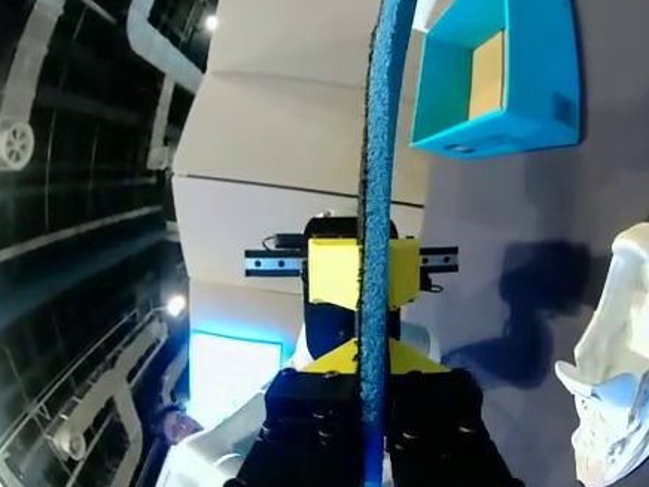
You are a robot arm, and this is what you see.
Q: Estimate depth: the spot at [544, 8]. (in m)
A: 0.27 meters
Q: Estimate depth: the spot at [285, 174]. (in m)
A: 1.64 meters
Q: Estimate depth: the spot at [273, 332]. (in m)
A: 2.11 meters
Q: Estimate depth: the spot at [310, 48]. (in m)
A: 1.58 meters
